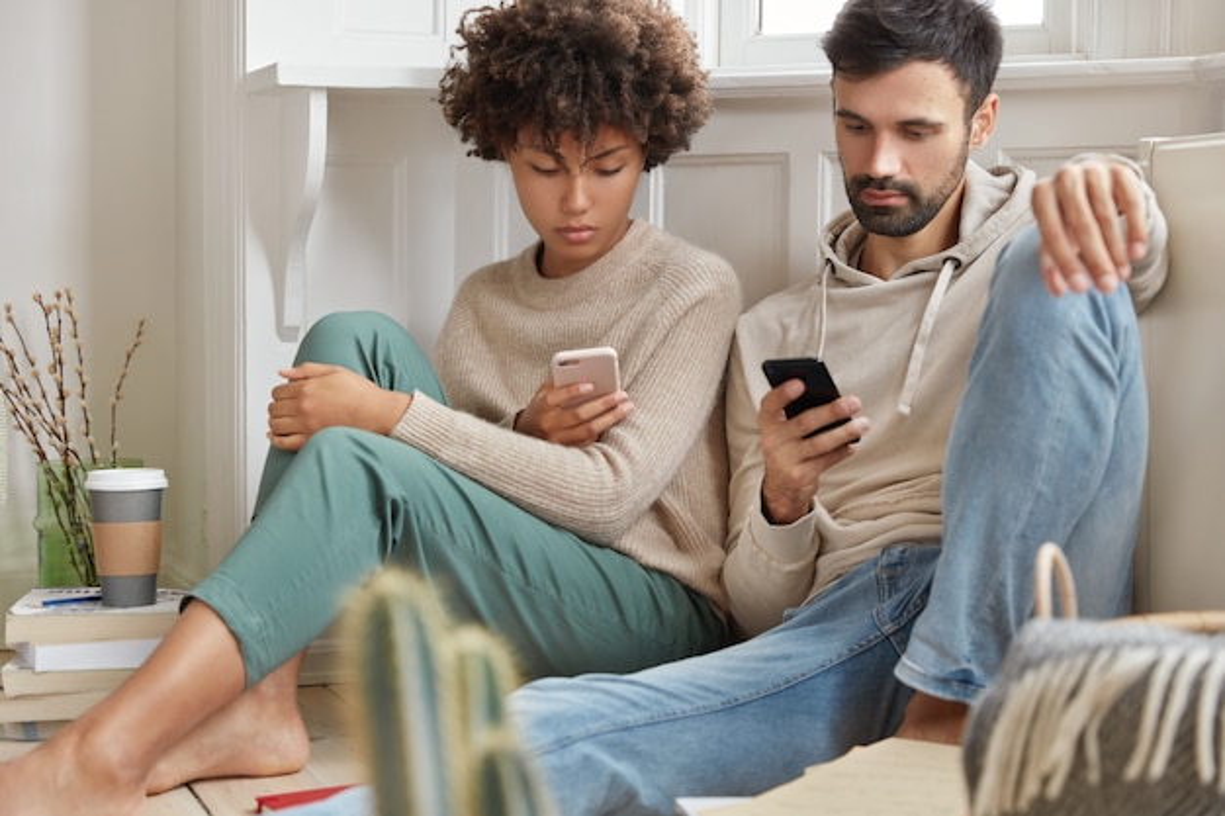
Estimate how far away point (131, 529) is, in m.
3.469
